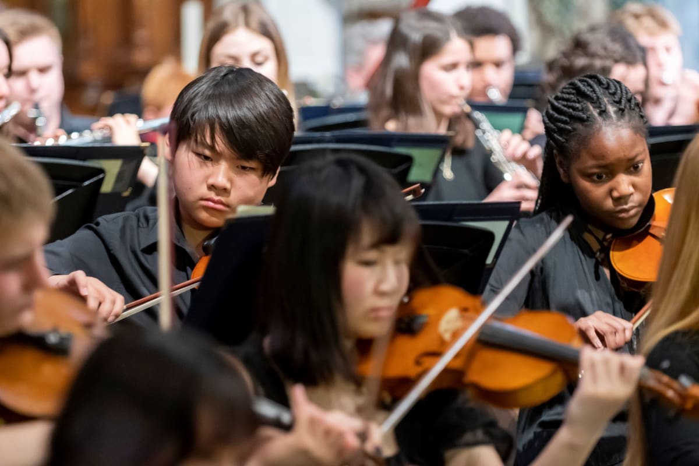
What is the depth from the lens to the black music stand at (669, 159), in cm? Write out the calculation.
Edges: (669, 126), (669, 187)
Real size parallel to the image plane ≈ 7.7 cm
Size in pixels = 187 - 126 = 61 px
Focal length ≈ 4060 px
Distance from the camera = focal length * real size / size in pixels = 4060 * 7.7 / 61 = 512.5 cm
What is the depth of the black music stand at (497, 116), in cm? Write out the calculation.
Edges: (467, 102), (527, 111)
Real size parallel to the image plane ≈ 9.1 cm
Size in pixels = sqrt((527 - 467)^2 + (111 - 102)^2) = 61 px
Distance from the camera = focal length * real size / size in pixels = 4060 * 9.1 / 61 = 605.7 cm
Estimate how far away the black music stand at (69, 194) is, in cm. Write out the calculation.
Edges: (52, 158), (52, 242)
Real size parallel to the image plane ≈ 10.2 cm
Size in pixels = 242 - 158 = 84 px
Distance from the camera = focal length * real size / size in pixels = 4060 * 10.2 / 84 = 493.0 cm
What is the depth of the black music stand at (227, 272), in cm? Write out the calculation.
Edges: (268, 214), (225, 345)
Real size parallel to the image plane ≈ 15.3 cm
Size in pixels = sqrt((268 - 225)^2 + (345 - 214)^2) = 138 px
Distance from the camera = focal length * real size / size in pixels = 4060 * 15.3 / 138 = 450.1 cm
